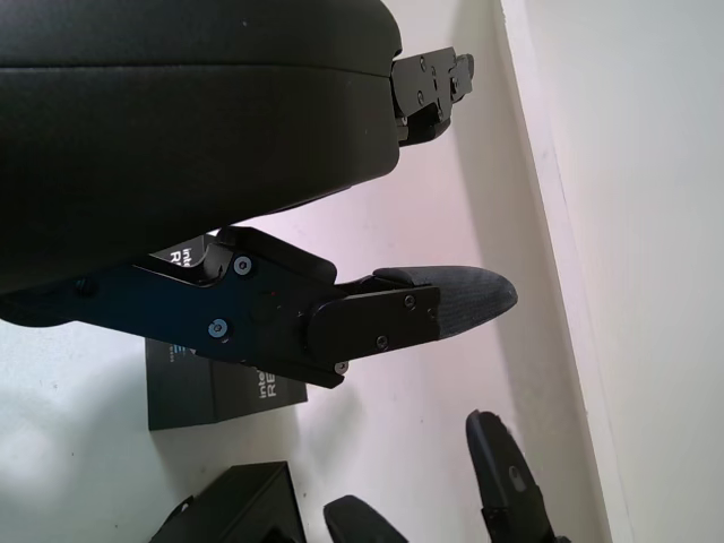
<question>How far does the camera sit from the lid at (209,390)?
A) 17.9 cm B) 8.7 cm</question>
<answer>A</answer>
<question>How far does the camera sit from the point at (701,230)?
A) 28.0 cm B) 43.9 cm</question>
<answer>B</answer>
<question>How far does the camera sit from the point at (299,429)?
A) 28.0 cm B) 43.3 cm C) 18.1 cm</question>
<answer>A</answer>
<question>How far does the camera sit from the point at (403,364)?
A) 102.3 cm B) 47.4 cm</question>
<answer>B</answer>
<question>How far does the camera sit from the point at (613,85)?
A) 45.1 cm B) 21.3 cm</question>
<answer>A</answer>
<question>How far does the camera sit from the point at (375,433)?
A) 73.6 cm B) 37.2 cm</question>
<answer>B</answer>
